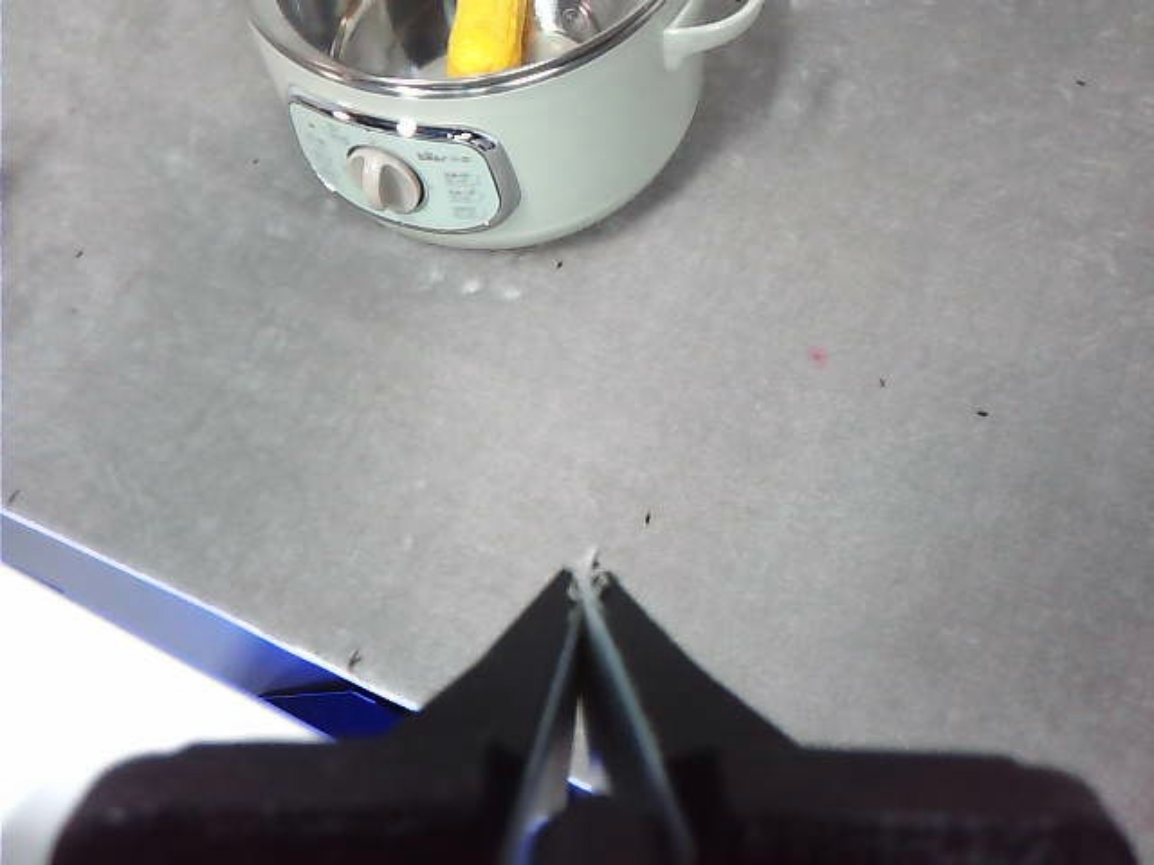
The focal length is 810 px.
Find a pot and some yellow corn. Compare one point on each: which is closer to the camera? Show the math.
Pot: at (514, 157), depth ≈ 39.6 cm
Yellow corn: at (487, 36), depth ≈ 43.6 cm
Depths: 39.6 < 43.6
Answer: pot
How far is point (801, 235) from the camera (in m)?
0.48
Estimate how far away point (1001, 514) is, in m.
0.41
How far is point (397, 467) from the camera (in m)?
0.44
